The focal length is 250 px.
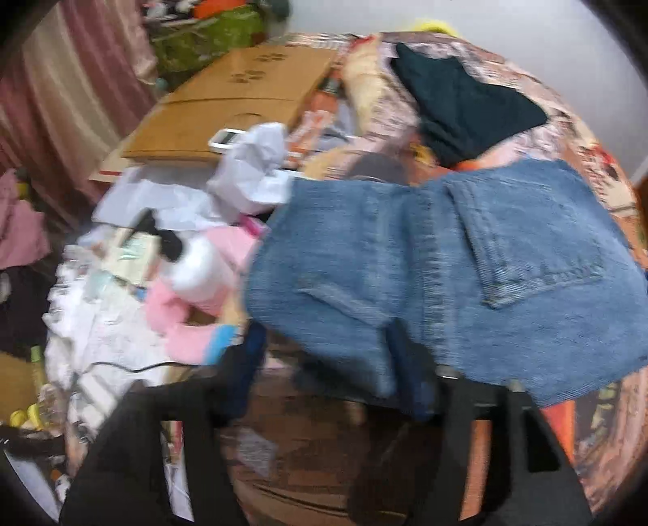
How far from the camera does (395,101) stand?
0.326 meters

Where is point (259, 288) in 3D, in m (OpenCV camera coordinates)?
(-0.033, 0.014, 0.121)

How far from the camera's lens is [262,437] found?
0.116 m

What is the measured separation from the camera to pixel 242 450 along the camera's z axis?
4.43 inches

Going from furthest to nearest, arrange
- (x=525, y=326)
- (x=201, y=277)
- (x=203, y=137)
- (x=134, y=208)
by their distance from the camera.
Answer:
(x=134, y=208) → (x=203, y=137) → (x=201, y=277) → (x=525, y=326)

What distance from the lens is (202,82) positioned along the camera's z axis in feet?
1.370

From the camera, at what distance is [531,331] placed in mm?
87

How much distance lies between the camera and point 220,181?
0.281 meters

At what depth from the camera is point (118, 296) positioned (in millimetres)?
315

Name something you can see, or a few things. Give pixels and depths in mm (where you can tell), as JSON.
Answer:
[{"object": "back pocket", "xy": [539, 243]}, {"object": "patterned blanket", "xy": [527, 85]}, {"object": "folded dark garment", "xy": [466, 105], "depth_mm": 321}]

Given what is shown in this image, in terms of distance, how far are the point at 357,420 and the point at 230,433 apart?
0.276 ft

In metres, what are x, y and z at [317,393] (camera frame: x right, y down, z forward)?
(-0.004, 0.076, 0.129)

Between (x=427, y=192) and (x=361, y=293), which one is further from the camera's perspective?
(x=427, y=192)

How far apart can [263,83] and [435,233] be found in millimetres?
472

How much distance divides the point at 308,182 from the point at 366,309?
10.0 cm

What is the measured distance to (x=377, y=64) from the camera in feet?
1.295

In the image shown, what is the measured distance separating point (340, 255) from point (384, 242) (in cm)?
3.0

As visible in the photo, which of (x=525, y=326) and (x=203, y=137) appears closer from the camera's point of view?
(x=525, y=326)
